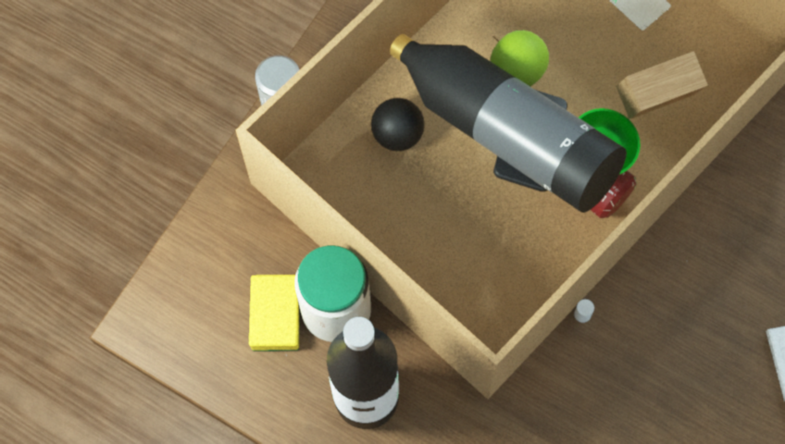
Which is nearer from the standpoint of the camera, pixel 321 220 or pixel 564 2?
pixel 321 220

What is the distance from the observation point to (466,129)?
1.674 meters

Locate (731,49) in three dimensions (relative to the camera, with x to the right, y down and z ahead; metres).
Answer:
(0.437, -0.222, 1.847)

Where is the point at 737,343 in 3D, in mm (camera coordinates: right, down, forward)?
(414, 146, 1721)

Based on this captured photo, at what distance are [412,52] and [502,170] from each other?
181mm

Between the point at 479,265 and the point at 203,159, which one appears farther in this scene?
the point at 203,159

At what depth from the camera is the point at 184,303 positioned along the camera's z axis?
68.64 inches

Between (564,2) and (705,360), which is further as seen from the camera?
(564,2)

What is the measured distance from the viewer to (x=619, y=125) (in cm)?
172.6

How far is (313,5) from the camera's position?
2.660 meters

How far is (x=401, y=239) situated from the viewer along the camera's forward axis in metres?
1.765

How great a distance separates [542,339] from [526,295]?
0.203 feet

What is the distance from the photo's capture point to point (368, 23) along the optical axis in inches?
67.08

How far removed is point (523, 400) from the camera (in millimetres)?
1700

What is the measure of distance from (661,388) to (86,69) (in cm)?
135.7

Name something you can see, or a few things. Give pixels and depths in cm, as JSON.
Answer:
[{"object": "bottle", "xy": [514, 121], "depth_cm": 162.9}]

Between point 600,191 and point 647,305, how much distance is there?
0.598ft

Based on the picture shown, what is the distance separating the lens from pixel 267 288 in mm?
1717
